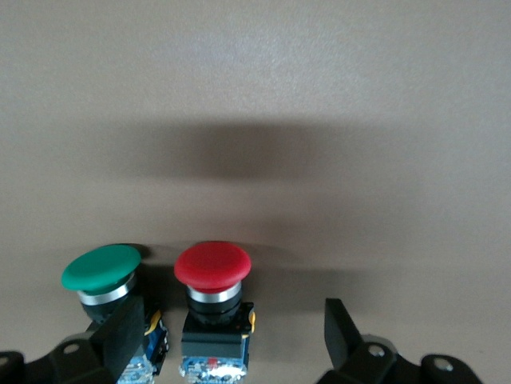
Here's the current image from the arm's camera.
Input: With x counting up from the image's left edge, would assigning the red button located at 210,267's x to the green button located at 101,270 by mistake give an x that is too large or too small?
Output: Too large.
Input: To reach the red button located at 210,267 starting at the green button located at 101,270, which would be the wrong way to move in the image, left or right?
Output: Left.
